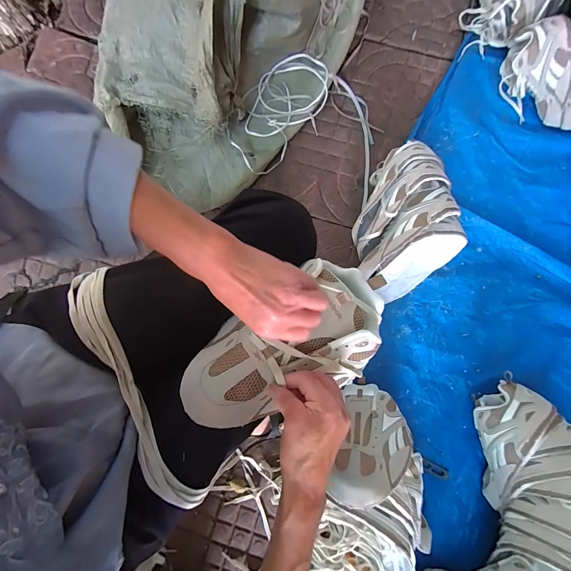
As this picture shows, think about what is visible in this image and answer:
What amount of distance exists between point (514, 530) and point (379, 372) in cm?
33.1

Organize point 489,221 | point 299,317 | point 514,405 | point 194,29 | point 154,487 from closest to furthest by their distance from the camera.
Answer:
1. point 299,317
2. point 154,487
3. point 514,405
4. point 194,29
5. point 489,221

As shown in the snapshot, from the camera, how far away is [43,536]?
0.731ft

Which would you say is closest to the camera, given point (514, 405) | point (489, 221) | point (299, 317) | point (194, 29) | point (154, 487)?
point (299, 317)

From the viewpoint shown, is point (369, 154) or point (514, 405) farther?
point (369, 154)

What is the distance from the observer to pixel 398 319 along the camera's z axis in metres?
0.697

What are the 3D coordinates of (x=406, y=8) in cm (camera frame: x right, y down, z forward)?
(33.8, -77.4, 83.9)

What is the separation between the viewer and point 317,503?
253mm

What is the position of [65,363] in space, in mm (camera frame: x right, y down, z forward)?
(-241, 85, 329)

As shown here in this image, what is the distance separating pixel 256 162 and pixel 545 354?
80.0 centimetres

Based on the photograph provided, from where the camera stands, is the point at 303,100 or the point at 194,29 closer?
the point at 194,29

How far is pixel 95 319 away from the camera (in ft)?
1.125

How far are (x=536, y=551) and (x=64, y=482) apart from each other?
68.4 centimetres

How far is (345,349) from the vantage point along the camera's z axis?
323 mm

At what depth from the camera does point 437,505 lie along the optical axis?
2.069 feet

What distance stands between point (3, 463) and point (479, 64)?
3.741ft

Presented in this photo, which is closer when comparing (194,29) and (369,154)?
(194,29)

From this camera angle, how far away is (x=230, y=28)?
2.059 ft

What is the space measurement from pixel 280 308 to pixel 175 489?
0.242m

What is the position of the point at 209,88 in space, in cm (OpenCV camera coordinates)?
(-16.1, -41.8, 63.6)

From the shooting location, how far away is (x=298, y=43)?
2.382 ft

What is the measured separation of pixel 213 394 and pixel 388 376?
491 millimetres

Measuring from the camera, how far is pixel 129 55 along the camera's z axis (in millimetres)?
653
